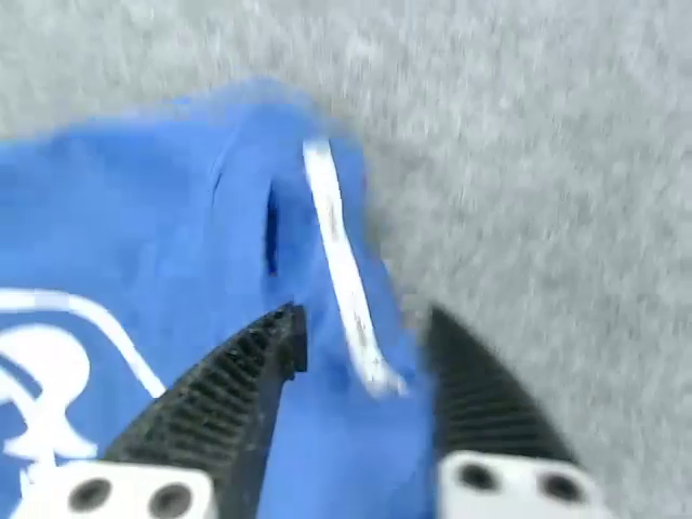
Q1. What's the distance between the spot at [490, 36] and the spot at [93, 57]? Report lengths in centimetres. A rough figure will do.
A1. 18 centimetres

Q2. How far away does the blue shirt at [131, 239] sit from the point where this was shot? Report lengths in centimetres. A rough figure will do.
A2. 20 centimetres

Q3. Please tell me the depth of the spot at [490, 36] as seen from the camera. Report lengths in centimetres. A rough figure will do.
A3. 23 centimetres

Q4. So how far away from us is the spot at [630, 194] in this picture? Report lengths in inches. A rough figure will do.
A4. 9 inches

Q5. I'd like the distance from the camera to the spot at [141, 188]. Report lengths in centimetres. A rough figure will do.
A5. 20 centimetres

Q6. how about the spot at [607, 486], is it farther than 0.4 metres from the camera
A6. no

